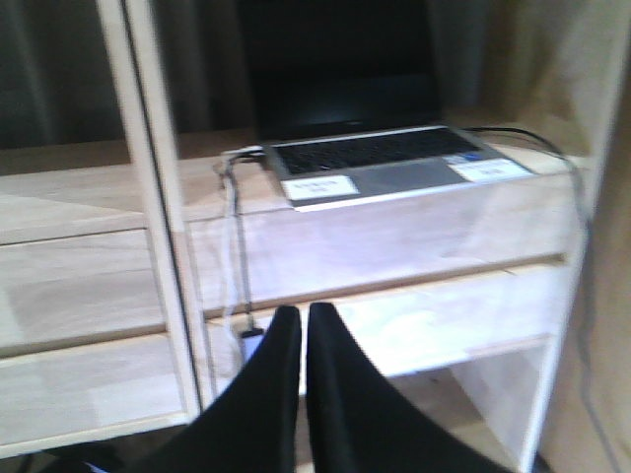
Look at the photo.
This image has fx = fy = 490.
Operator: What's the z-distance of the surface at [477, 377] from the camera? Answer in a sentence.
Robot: The picture puts the surface at [477, 377] at a depth of 43.3 inches.
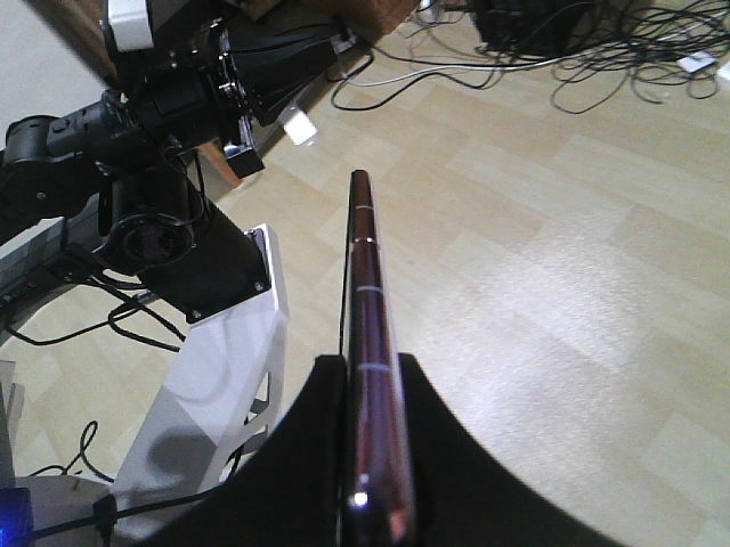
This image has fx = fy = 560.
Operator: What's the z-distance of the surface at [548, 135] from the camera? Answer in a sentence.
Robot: The picture puts the surface at [548, 135] at a depth of 59.1 inches.
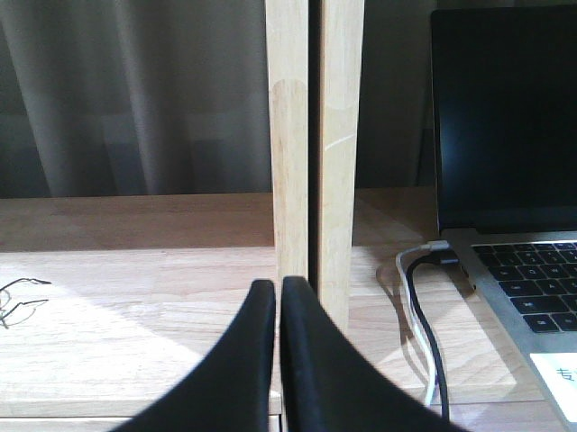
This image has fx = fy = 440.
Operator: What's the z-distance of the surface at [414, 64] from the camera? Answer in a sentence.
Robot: The picture puts the surface at [414, 64] at a depth of 22.1 inches.
